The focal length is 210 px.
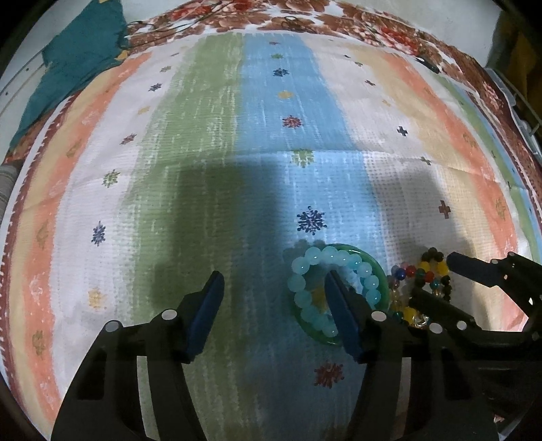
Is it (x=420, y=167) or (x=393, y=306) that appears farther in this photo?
(x=420, y=167)

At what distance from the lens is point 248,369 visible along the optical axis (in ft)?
0.366

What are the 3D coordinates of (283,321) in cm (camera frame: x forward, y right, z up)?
(12.8, 0.6, -6.5)

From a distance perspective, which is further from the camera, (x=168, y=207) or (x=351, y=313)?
(x=168, y=207)

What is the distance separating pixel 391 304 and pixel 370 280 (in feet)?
0.089

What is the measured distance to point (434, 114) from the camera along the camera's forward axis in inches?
9.33

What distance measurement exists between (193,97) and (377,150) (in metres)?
0.222

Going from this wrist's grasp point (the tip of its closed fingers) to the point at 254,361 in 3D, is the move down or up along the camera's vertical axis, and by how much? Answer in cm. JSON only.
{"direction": "down", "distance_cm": 5.5}

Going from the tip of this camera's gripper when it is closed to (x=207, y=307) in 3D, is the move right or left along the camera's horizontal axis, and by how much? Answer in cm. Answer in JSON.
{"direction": "left", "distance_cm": 3.1}

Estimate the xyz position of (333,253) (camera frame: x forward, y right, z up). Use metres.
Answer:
(0.136, 0.039, -0.020)

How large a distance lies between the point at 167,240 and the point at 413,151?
0.859 feet

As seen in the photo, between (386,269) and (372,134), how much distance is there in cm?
14.4

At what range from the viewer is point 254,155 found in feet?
0.574

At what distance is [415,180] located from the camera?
170 millimetres

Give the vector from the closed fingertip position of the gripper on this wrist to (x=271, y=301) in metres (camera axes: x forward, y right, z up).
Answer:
(0.002, -0.002, -0.017)

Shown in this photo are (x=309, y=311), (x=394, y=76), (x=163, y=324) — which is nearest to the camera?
(x=163, y=324)

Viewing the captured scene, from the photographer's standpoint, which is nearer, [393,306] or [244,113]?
[393,306]

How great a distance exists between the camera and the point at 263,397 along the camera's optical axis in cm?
10.4

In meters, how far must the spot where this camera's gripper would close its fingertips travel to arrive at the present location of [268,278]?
0.009

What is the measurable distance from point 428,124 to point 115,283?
0.415 meters

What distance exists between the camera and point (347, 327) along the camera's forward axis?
7.8cm

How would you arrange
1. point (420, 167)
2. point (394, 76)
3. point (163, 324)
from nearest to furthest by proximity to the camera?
point (163, 324) → point (420, 167) → point (394, 76)

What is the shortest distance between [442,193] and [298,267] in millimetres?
179

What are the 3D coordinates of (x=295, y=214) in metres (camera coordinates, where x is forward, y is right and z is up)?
(0.157, 0.015, 0.007)

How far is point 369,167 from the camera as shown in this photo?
17.5 cm

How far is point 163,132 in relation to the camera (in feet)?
0.607

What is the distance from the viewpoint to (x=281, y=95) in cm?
21.5
